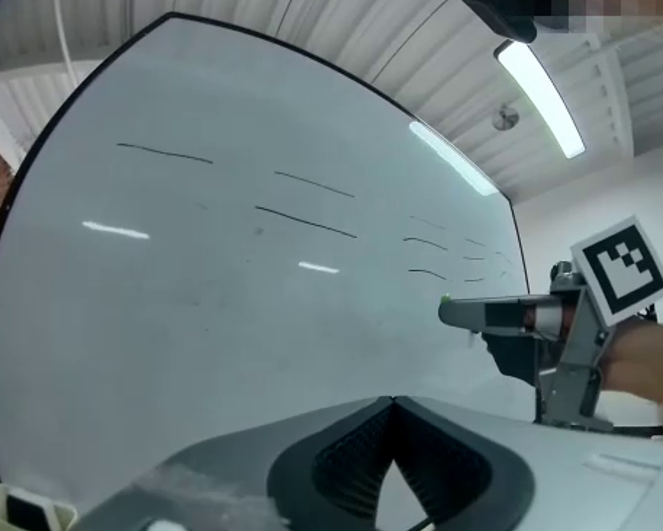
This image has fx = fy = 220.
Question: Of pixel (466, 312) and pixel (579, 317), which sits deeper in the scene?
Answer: Pixel (466, 312)

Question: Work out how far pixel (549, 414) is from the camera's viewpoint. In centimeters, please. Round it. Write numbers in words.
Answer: Ten centimetres

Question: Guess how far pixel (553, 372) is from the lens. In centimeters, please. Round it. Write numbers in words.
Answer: Eleven centimetres

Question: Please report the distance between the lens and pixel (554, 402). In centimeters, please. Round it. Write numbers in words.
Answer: Ten centimetres

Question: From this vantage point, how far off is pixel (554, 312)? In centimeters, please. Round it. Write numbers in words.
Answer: Eleven centimetres

